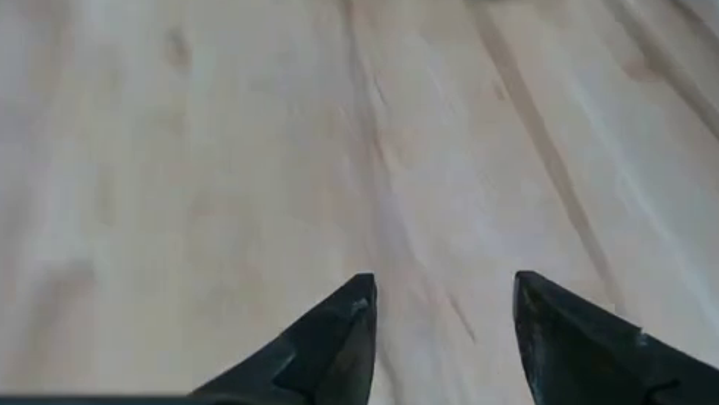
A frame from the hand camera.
Question: distance from camera to pixel 659,156 in centimeters? Digits only.
Answer: 28

Question: What's the 3D distance pixel 636,33 to pixel 157,38 in centimeters? Digits only.
Answer: 37

Question: How far away does pixel 66,56 sit from the point where this was shot in centimeters? Digits only.
Answer: 38

Question: the depth at pixel 468,383 in centimeters? Digits only.
Answer: 22

Question: Is pixel 220,360 nearer to the point the photo was taken from than pixel 157,38?
Answer: Yes

Question: Pixel 66,56 from pixel 69,295, distance in centimeters? Digits only.
Answer: 20

Question: How do pixel 69,295 and pixel 636,33 compare, which is closer to the camera?
Answer: pixel 69,295

Question: Could you work out the distance between pixel 659,156 and pixel 220,360 in centimeters? Digits only.
Answer: 28

